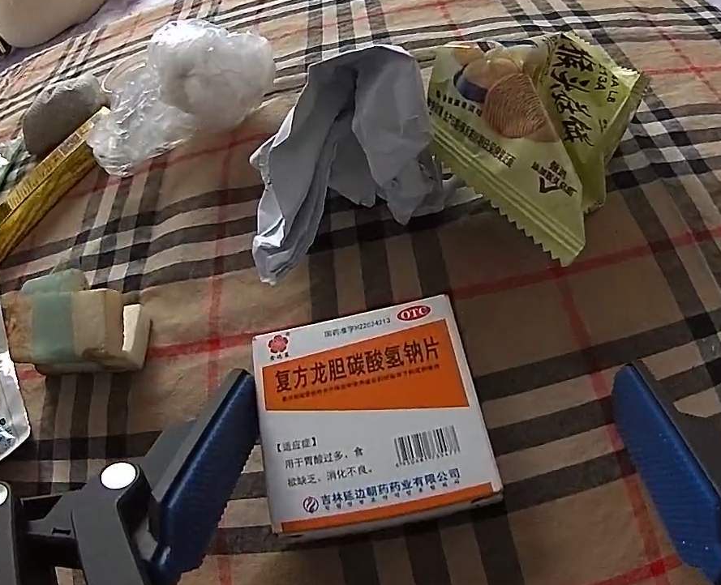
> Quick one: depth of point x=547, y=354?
12.2 cm
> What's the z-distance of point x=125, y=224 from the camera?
17.8 cm
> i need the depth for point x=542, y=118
11.1 cm
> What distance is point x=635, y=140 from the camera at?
15.2 cm
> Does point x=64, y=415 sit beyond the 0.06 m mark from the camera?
Yes
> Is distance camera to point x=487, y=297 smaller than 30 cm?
Yes
